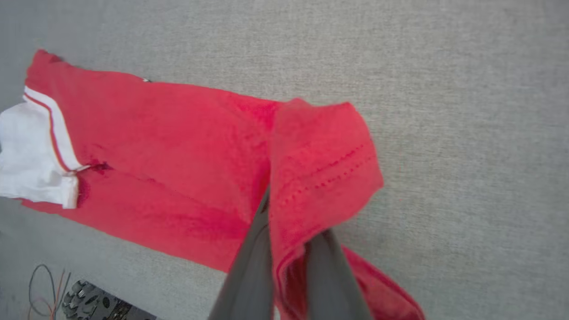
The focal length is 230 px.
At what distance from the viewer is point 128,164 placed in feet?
0.628

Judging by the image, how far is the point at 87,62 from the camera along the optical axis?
0.728 feet

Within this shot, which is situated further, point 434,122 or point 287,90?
point 287,90

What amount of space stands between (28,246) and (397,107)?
0.458m

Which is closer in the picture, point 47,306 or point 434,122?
point 434,122

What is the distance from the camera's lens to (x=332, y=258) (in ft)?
0.210

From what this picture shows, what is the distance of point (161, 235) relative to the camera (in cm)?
18.4

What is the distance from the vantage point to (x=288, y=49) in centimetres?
15.8

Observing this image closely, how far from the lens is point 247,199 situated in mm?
155

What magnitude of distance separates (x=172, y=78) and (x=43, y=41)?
224mm

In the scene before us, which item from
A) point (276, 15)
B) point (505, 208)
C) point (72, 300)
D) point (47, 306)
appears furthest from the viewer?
point (47, 306)

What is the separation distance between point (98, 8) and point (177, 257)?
0.267 meters

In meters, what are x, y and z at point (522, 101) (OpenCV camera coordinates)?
(0.130, -0.032, 0.119)

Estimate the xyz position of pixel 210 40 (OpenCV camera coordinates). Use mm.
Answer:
(-59, -95, 177)

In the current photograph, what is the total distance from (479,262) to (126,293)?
297 mm

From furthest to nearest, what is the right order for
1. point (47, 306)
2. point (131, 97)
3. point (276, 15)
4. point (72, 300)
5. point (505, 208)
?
point (47, 306) > point (72, 300) > point (131, 97) > point (276, 15) > point (505, 208)

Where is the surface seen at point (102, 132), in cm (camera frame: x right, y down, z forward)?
(-16.4, -2.5, 19.7)

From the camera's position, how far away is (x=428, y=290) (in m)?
0.133

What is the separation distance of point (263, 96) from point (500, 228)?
0.539ft

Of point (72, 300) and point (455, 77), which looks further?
point (72, 300)

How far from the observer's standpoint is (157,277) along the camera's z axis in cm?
20.1

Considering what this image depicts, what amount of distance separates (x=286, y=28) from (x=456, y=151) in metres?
0.136

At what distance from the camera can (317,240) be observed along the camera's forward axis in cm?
7.0
